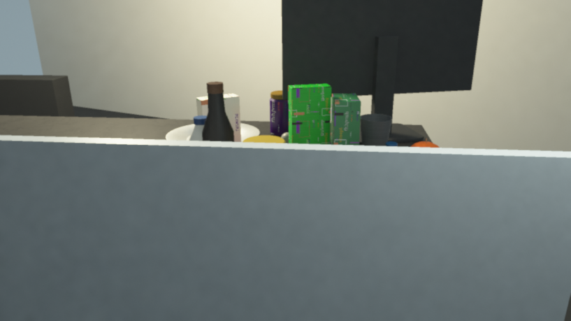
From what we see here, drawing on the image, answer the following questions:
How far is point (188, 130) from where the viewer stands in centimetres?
133.1

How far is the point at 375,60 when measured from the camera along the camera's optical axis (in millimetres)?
1206

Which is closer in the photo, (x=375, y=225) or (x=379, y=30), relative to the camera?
(x=375, y=225)

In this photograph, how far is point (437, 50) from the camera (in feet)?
4.089

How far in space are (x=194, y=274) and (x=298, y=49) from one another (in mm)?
766

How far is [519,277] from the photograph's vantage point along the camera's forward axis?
50.3 centimetres

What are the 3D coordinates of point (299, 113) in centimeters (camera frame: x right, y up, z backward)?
(3.3, 10.7, -101.8)

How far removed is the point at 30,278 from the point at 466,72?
46.46 inches

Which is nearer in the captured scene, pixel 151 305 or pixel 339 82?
pixel 151 305

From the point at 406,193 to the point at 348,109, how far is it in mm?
527

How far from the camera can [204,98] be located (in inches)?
40.90

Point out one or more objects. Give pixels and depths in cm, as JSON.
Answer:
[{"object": "cup", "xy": [375, 129], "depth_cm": 108.6}, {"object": "monitor", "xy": [380, 49], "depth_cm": 118.6}, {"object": "box", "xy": [345, 119], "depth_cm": 100.0}]

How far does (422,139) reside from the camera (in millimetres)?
1245

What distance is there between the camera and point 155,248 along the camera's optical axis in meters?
0.552

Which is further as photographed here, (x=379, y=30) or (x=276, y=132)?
(x=276, y=132)

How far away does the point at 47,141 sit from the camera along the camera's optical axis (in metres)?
0.521

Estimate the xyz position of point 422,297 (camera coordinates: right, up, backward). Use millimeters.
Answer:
(162, -162, -527)

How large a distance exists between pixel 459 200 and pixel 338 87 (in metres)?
0.784
